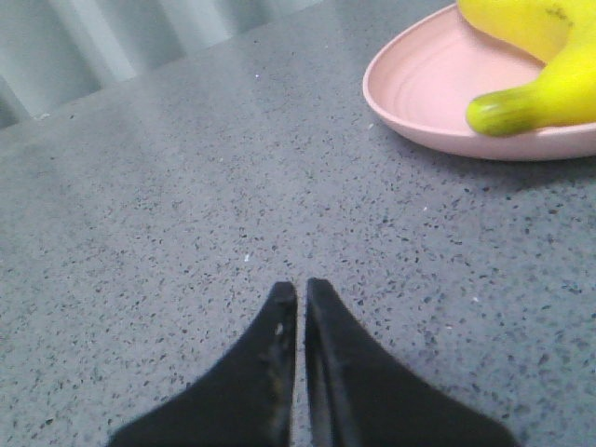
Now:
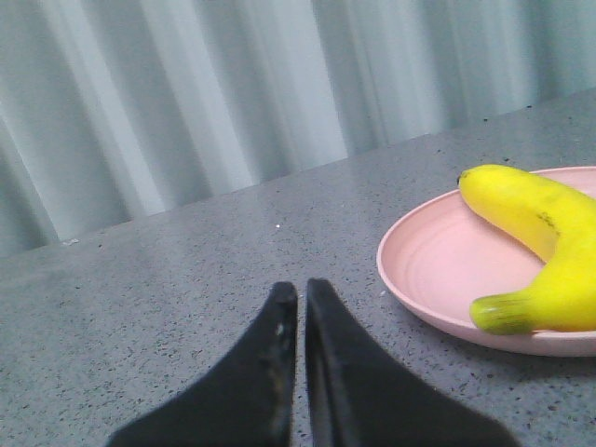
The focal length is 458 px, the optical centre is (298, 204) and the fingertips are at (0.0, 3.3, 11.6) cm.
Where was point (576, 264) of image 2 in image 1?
[592, 49]
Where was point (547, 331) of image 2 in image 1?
[554, 128]
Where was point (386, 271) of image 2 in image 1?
[373, 97]
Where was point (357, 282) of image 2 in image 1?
[343, 119]
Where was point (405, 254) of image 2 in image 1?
[394, 82]
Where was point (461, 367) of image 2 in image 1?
[454, 184]
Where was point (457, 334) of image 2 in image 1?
[451, 150]
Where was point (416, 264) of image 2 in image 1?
[407, 89]
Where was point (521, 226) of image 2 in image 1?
[525, 30]
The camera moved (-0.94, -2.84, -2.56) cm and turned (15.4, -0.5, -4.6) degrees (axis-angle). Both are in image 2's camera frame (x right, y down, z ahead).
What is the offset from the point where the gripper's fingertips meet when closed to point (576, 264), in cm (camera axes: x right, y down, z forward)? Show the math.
Match in image 1: (592, 49)
Lens distortion: small
With the camera's turn undone = (592, 49) rotated by (-15.4, 0.5, 4.6) degrees = (590, 200)
Parallax in y = 200 - 264 = -64 px
Pixels from centre = 200 - 204 = -4 px
Depth = (focal length * move down - pixels from centre * move ahead) / parallax = (458 * (-2.84) - (-4) * (-2.56)) / (-64) = (-1300.72 - 10.24) / (-64) = -1310.96 / (-64) = 20.5 cm
Right of the camera ≈ 12.3 cm
Down from the camera ≈ 2.6 cm
From the fingertips = (right, down, depth) - fingertips = (12.3, 2.6, 20.5) - (0.0, 3.3, 11.6) = (12.3, -0.7, 8.9) cm
Between the fingers? no
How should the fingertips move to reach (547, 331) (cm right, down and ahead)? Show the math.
Match in image 1: (554, 128)
Lens distortion: small
With the camera's turn undone = (554, 128) rotated by (-15.4, 0.5, 4.6) degrees = (559, 273)
Parallax in y = 273 - 331 = -58 px
Pixels from centre = 273 - 204 = 69 px
Depth = (focal length * move down - pixels from centre * move ahead) / parallax = (458 * (-2.84) - 69 * (-2.56)) / (-58) = (-1300.72 - (-176.64)) / (-58) = -1124.08 / (-58) = 19.4 cm
Right of the camera ≈ 10.4 cm
Down from the camera ≈ 5.3 cm
From the fingertips = (right, down, depth) - fingertips = (10.4, 5.3, 19.4) - (0.0, 3.3, 11.6) = (10.4, 2.0, 7.8) cm
Between the fingers? no
